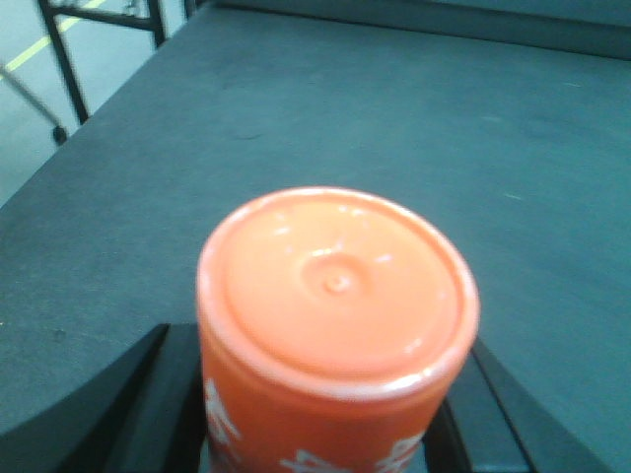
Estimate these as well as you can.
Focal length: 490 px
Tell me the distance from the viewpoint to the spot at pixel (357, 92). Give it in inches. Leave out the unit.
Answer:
23.9
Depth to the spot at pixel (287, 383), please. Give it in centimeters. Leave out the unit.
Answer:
7.2
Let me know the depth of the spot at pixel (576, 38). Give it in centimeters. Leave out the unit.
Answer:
68.2
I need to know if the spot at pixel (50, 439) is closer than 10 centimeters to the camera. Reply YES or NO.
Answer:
YES
